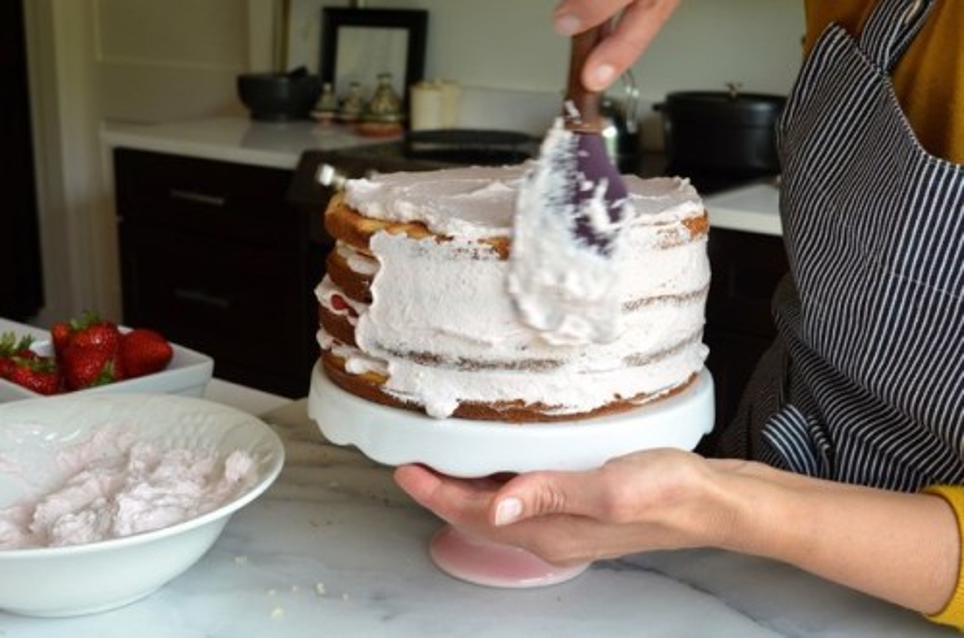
longest side of the cake stand at (x=502, y=459) = 24.8 cm.
breadth of the rubber spatula at (x=569, y=220) = 6.6 cm.
the rubber spatula at (x=569, y=220) / the cake stand at (x=502, y=459) distance = 16.7 cm.
